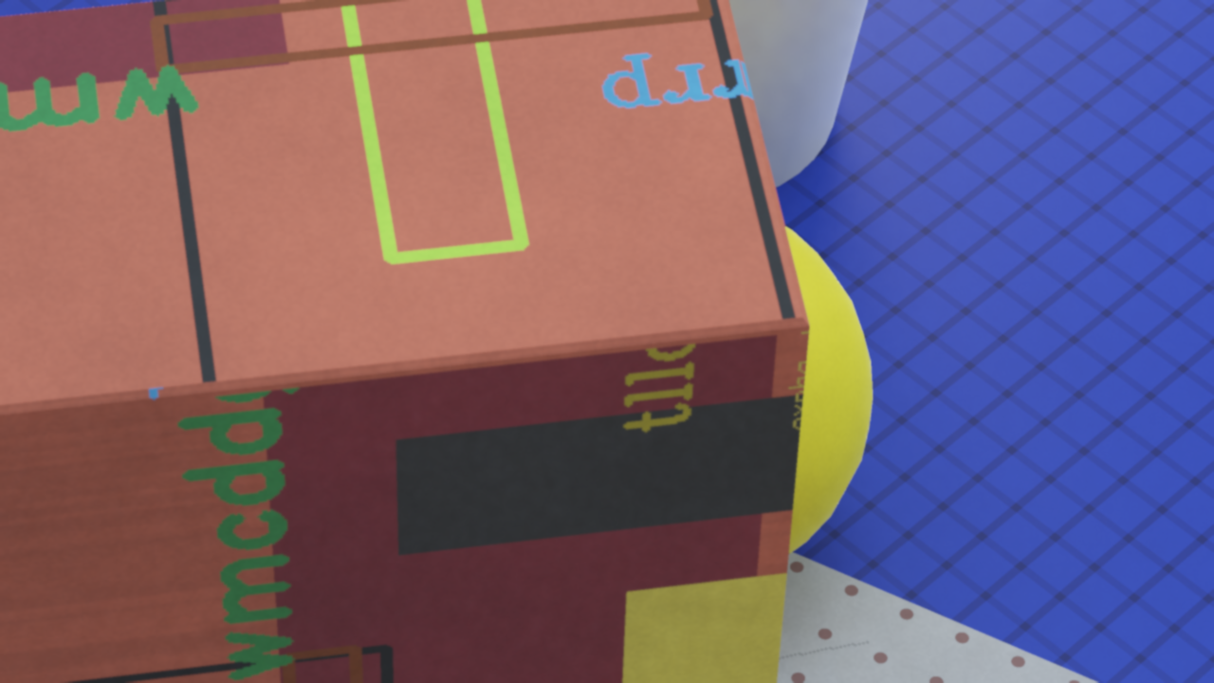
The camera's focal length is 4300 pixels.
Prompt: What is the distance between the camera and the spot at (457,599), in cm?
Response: I'd say 52.8 centimetres.

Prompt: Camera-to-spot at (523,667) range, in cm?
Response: Roughly 54.1 centimetres from the viewpoint.

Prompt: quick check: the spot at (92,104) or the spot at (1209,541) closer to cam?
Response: That's the spot at (92,104).

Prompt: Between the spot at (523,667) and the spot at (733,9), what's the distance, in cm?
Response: approx 22.2 centimetres

